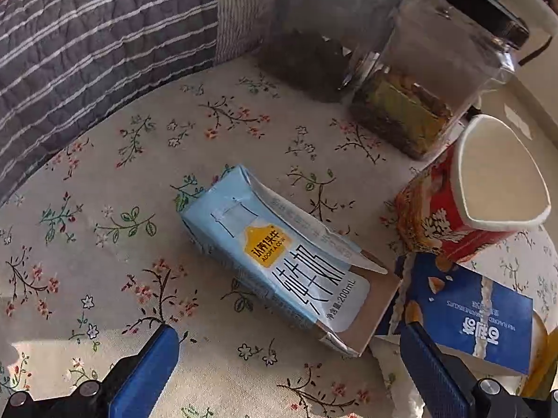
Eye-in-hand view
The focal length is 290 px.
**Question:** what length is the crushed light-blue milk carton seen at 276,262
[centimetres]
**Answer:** about 11 cm

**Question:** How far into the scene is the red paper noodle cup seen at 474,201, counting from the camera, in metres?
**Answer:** about 0.20 m

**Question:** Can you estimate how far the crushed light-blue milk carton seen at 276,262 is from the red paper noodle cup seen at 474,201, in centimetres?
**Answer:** about 17 cm

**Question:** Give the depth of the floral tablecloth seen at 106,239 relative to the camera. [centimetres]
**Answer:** about 16 cm

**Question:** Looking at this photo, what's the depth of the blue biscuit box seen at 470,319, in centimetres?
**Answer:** about 14 cm

